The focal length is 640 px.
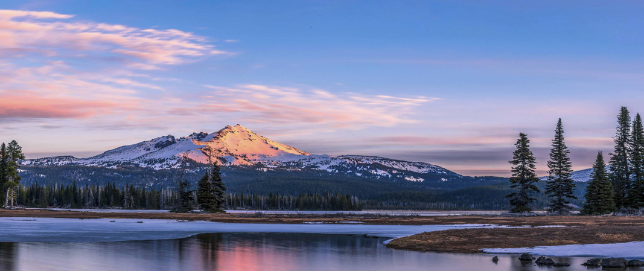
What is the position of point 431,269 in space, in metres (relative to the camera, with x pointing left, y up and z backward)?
(-5.08, -6.27, -29.90)

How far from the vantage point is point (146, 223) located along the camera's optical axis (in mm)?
76769

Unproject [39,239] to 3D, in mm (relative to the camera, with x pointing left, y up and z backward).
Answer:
(20155, -7473, -45295)

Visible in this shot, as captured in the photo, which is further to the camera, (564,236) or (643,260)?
(564,236)

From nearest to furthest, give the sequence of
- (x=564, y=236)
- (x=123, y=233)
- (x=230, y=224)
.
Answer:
(x=564, y=236)
(x=123, y=233)
(x=230, y=224)

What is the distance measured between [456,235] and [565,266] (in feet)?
54.6

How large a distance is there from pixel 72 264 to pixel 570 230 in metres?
36.4

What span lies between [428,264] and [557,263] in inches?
249

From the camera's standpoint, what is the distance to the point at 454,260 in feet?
113

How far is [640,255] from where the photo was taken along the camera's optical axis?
3500cm

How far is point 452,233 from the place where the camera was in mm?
48429

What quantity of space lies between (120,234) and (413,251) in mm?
26908

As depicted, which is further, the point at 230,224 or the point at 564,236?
the point at 230,224

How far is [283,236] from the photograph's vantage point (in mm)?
55980

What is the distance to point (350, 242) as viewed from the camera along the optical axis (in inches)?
1958

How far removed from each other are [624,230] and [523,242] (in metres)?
10.7

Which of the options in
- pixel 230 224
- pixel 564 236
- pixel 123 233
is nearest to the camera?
pixel 564 236

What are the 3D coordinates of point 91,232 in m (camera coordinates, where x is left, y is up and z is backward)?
(20.40, -8.57, -56.25)

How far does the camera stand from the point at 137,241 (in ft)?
152

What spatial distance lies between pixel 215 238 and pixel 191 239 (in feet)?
10.8

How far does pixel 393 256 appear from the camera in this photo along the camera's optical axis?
36624 mm

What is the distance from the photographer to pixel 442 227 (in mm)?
69571
